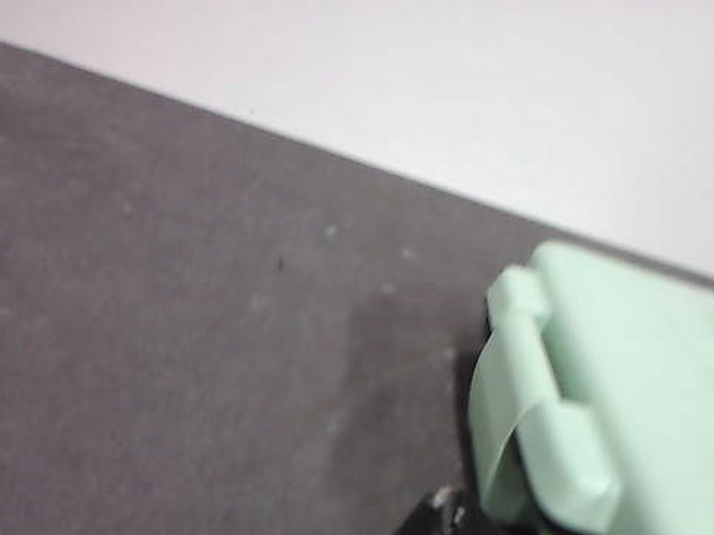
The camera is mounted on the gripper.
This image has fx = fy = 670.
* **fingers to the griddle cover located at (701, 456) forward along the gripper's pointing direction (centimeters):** 12
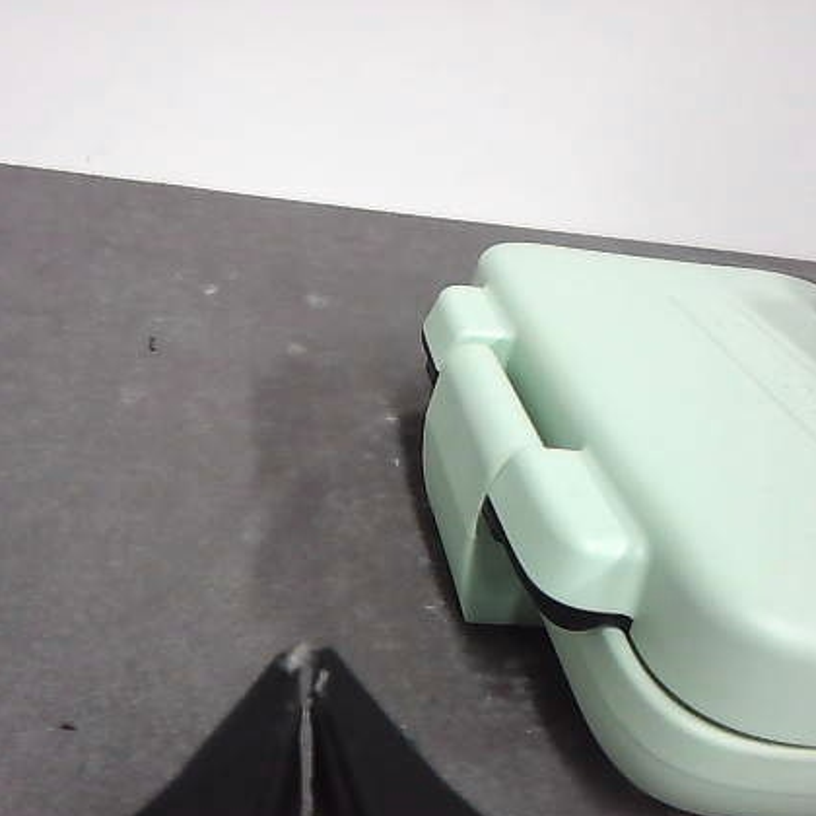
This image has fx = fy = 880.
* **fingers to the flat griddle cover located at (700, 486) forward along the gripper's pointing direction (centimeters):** 11
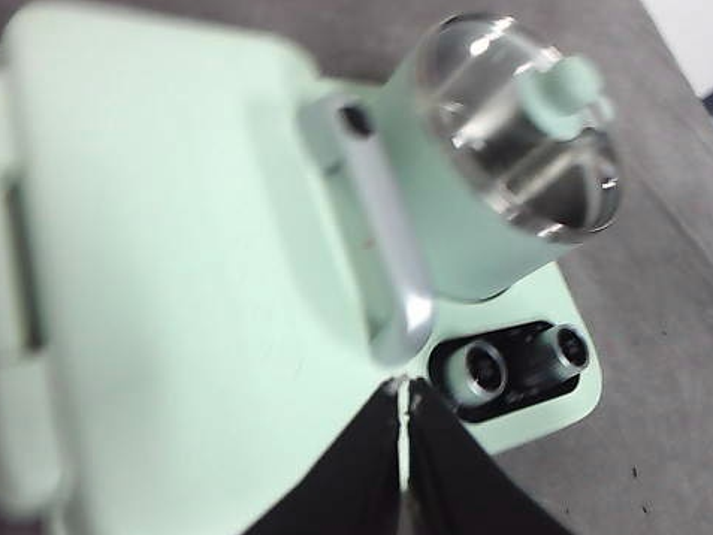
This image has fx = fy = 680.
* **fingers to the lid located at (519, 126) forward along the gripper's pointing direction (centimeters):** 28
